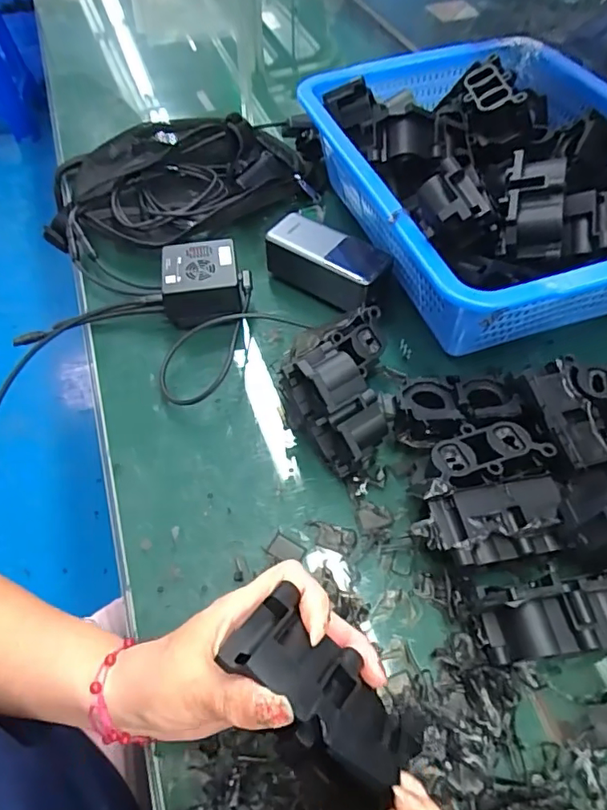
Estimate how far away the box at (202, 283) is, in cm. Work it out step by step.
Edge pixels: (194, 242), (194, 326)
True size ≈ 8.7 cm
Size in pixels = 326 - 242 = 84 px
Focal length ≈ 540 px
Depth = focal length · true size / size in pixels = 540 · 8.7 / 84 = 55.9 cm
